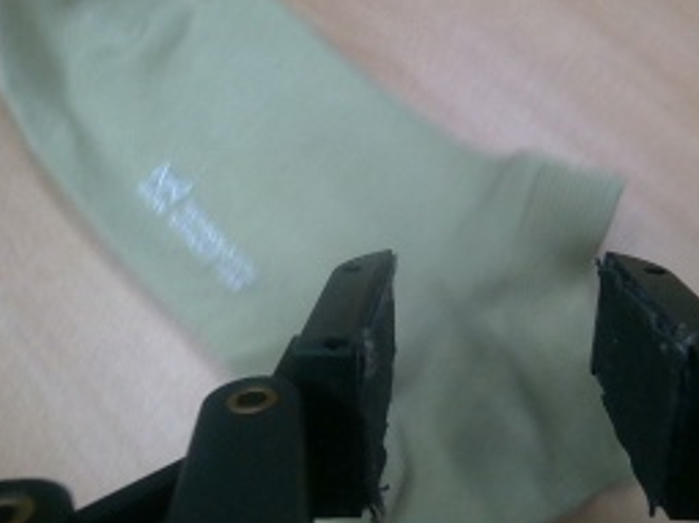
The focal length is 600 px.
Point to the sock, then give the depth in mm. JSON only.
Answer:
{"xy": [270, 206], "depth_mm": 150}

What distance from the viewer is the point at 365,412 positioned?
7.6 cm

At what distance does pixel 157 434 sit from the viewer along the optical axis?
0.136 meters

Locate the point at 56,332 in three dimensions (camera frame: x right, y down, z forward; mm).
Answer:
(-68, 17, 150)

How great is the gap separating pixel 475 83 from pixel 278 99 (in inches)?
2.06

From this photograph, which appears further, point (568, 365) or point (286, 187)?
point (286, 187)

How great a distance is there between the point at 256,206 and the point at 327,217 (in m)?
0.018

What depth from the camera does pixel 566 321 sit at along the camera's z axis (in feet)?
0.415

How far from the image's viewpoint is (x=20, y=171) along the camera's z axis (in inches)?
6.67

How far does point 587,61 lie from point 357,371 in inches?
4.73

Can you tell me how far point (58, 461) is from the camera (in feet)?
0.454

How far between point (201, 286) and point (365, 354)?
7.5cm

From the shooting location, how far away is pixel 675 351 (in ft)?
0.221

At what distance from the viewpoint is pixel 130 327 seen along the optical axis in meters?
0.147

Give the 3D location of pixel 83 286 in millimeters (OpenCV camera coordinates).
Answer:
(-63, 6, 154)

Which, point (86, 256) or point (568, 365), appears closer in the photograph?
point (568, 365)

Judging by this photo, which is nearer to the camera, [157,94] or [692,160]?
[692,160]

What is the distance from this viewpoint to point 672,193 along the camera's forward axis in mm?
134
